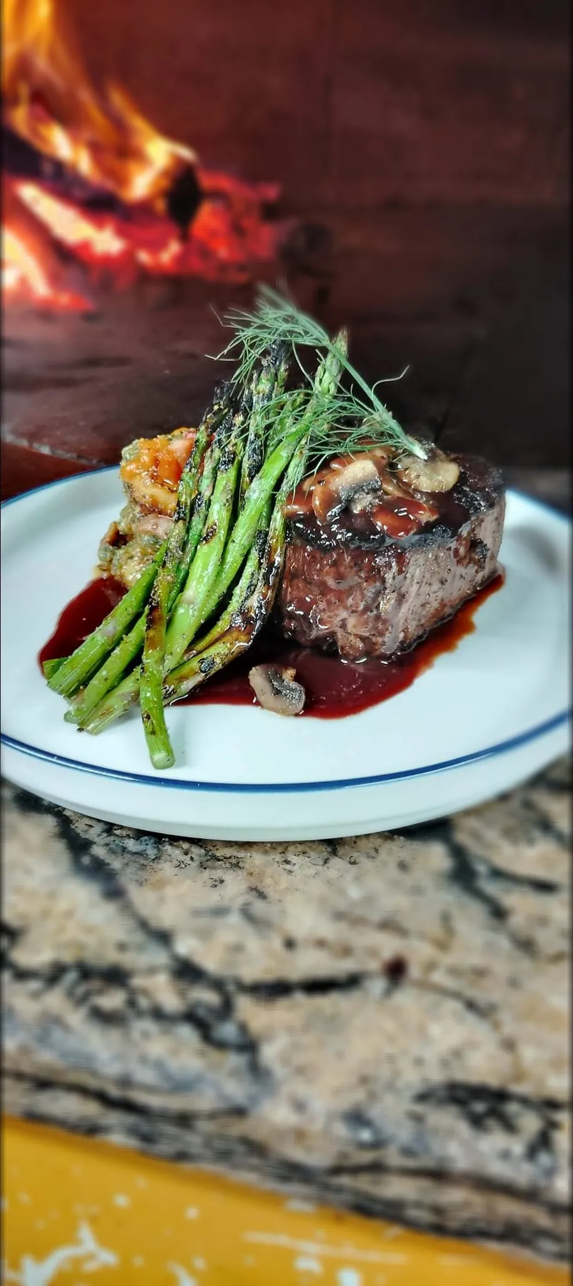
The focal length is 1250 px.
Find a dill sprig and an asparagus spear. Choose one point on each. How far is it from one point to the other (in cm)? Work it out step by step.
Dill sprig: pixel (315, 337), depth ~ 47.9 cm
Asparagus spear: pixel (173, 547), depth ~ 48.6 cm
Difference in the image plane ~ 9.7 cm
Depth difference = 48.6 - 47.9 = 0.7 cm
Straight-line distance = sqrt(difference in the image plane**2 + depth difference**2) = sqrt(9.7**2 + 0.7**2) = 9.7 cm
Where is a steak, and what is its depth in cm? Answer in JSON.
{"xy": [392, 571], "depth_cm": 51.2}
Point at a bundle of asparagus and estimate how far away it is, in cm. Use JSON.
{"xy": [225, 524], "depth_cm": 46.9}
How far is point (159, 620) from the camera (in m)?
0.495
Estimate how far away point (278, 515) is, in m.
0.482
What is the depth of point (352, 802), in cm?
50.2
